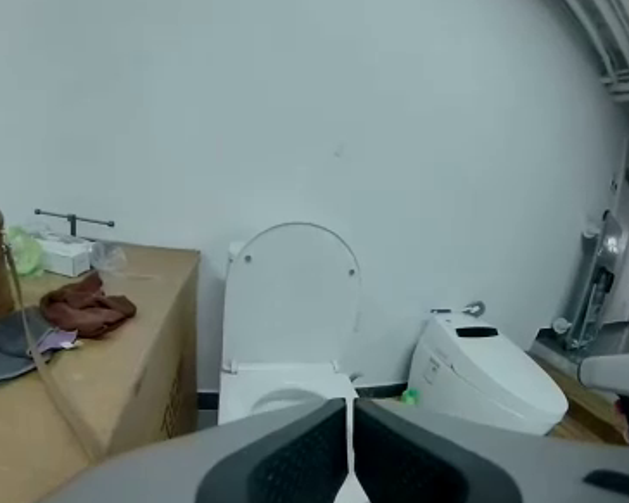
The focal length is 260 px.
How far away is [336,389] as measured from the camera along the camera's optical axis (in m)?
0.643

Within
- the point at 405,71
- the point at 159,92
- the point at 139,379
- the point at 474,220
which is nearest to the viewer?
the point at 139,379

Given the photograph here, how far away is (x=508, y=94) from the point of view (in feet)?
3.122

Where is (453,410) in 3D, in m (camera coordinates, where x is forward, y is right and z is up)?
(0.776, 0.504, -0.588)

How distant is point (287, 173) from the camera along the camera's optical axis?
2.693 feet

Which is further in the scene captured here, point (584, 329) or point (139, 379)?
point (584, 329)

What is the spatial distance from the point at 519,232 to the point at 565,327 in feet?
3.458

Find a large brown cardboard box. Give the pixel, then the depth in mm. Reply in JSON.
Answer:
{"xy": [125, 367], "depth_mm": 277}

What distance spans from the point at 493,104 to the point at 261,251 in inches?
46.52

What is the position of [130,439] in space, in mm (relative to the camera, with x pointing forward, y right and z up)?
(225, -215, -205)

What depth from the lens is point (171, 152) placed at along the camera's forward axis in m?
0.719

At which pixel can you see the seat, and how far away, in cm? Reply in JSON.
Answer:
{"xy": [292, 298], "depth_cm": 66.6}

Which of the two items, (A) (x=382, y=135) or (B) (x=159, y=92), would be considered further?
(A) (x=382, y=135)

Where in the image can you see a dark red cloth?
[85, 303]

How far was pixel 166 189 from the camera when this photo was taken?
2.423ft

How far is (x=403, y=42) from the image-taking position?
31.26 inches

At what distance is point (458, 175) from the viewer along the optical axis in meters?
0.979

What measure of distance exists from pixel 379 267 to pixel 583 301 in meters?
1.732

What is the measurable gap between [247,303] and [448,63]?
1.145 m

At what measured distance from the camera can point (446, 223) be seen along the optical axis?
3.336 feet
